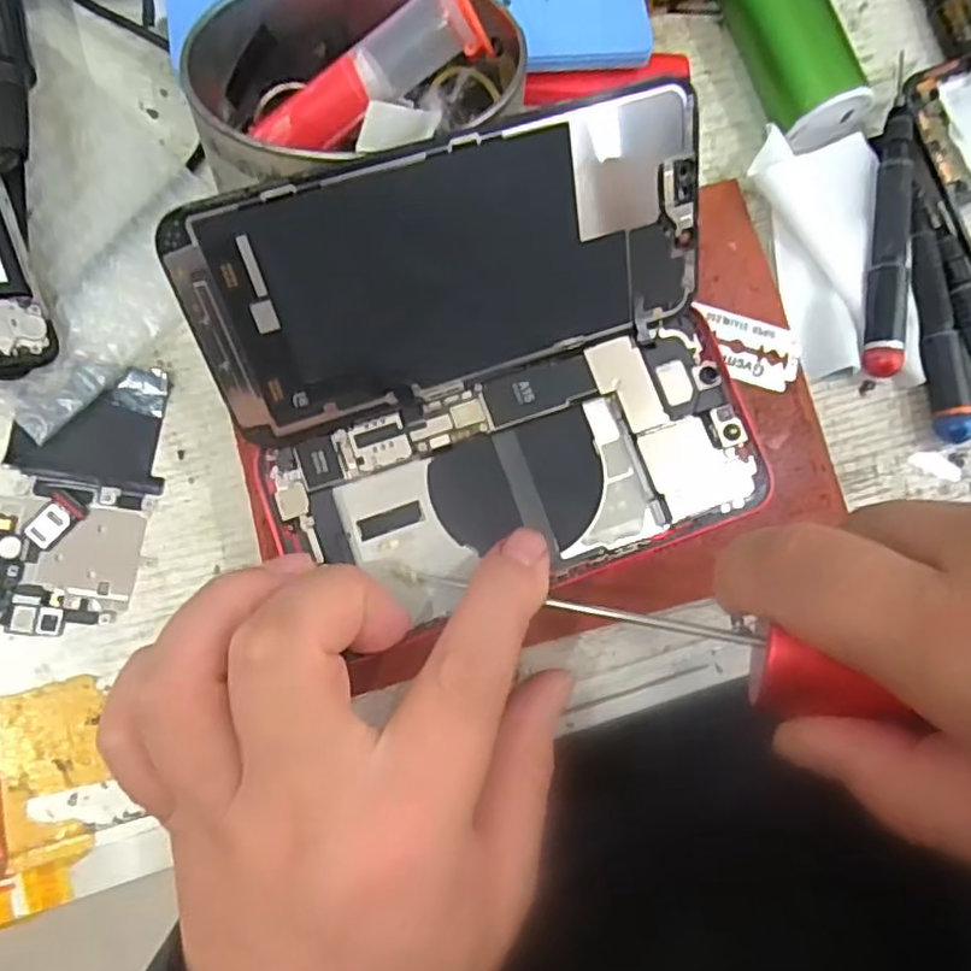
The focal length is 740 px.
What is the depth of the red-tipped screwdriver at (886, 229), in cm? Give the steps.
Edges: (901, 80), (884, 379)
True size parallel to the image plane ≈ 11.4 cm
Size in pixels = √((901 - 884)² + (379 - 80)²) = 299 px
Distance from the camera = focal length × true size / size in pixels = 740 × 11.4 / 299 = 28.2 cm
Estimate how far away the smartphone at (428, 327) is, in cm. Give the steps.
Edges: (156, 257), (696, 111)
True size parallel to the image plane ≈ 15.9 cm
Size in pixels = √((696 - 156)² + (257 - 111)²) = 559 px
Distance from the camera = focal length × true size / size in pixels = 740 × 15.9 / 559 = 21.0 cm
